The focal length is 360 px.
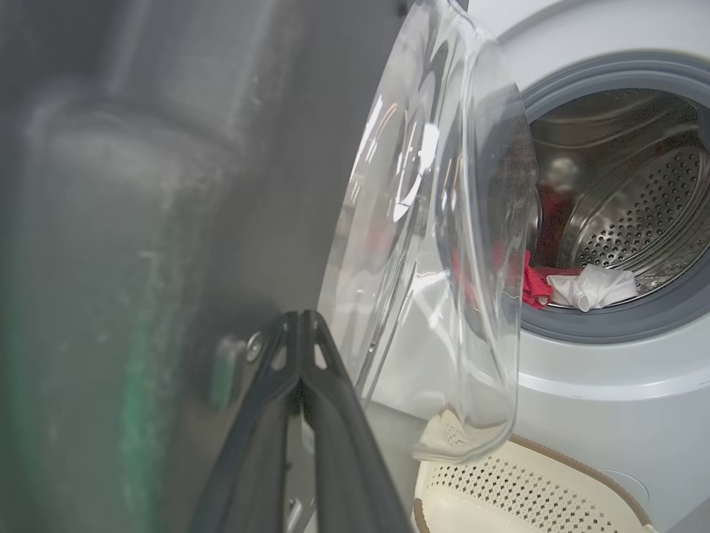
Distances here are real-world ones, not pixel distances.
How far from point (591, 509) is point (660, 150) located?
577mm

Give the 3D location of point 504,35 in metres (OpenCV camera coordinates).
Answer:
(0.144, -0.223, 0.356)

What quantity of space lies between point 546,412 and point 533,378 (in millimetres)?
51

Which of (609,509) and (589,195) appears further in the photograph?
(589,195)

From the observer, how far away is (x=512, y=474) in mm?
588

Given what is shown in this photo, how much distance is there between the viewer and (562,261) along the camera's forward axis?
0.771 metres

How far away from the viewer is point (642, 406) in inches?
19.68

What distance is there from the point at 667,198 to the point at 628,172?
0.077 meters

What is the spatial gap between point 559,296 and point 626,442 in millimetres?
211

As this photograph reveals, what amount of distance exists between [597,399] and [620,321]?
10.9 cm

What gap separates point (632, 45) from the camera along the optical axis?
1.104 ft

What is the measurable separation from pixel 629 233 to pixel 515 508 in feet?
1.730

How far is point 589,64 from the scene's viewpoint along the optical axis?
35.8 cm

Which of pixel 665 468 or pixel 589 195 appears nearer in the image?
pixel 665 468

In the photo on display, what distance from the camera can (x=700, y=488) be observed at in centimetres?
51.7

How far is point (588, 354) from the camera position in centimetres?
52.0

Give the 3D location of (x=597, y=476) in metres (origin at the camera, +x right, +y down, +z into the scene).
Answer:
(0.338, 0.294, 0.541)

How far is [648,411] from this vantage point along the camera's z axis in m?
0.500

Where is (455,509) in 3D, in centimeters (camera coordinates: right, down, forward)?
(15.7, 38.6, 59.8)

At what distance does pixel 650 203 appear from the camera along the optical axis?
0.689 metres
